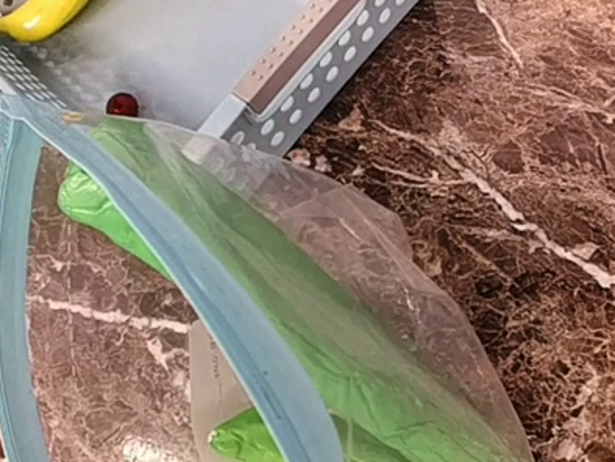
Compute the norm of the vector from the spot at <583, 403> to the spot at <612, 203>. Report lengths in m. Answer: 0.099
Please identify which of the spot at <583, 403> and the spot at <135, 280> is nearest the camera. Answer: spot at <583, 403>
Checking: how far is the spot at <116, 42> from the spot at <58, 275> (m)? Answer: 0.164
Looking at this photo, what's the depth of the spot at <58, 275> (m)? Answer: 0.316
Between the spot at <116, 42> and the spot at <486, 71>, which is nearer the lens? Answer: spot at <486, 71>
